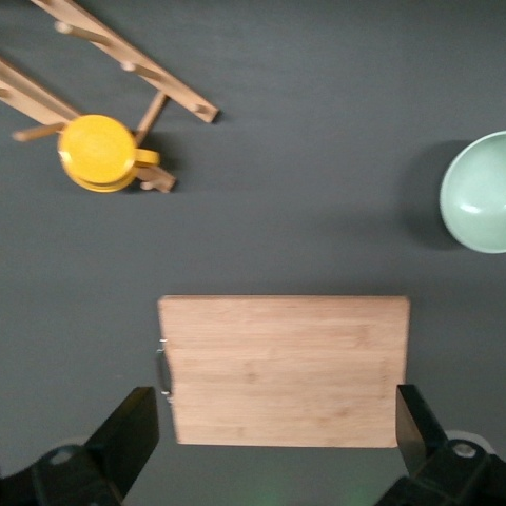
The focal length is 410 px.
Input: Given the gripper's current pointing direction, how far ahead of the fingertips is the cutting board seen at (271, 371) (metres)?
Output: Around 0.394 m forward.
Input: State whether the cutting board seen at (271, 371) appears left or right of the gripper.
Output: My answer: left.
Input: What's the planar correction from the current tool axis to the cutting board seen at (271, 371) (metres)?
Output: The gripper should go 0.035 m left and 0.132 m down.
